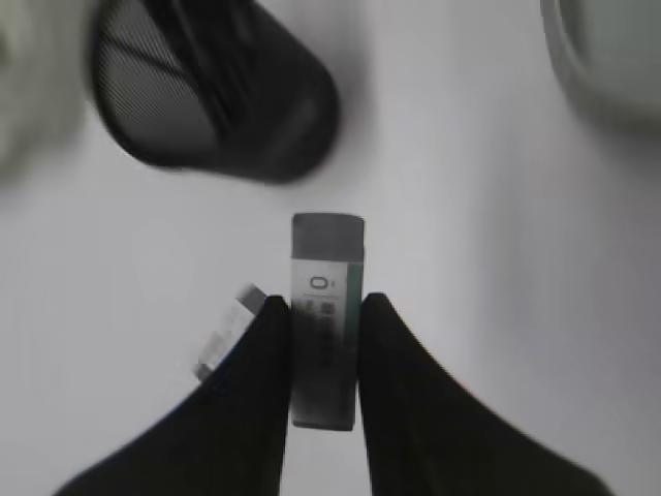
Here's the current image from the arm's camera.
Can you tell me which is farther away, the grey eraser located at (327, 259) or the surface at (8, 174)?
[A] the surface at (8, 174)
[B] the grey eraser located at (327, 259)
[A] the surface at (8, 174)
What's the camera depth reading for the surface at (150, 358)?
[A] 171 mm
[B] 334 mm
[B] 334 mm
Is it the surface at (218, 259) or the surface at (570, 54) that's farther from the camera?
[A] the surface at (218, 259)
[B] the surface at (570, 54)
[A] the surface at (218, 259)
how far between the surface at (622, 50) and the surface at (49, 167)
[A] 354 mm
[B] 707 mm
[A] 354 mm
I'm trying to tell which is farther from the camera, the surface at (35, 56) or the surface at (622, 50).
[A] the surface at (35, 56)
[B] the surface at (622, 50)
[A] the surface at (35, 56)
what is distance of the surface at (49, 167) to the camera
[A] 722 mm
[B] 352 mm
[B] 352 mm
